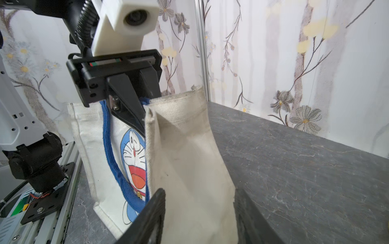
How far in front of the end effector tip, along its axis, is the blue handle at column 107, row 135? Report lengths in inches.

Roughly 4.3 inches ahead of the tips.

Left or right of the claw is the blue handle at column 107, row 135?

From what I can see, left.

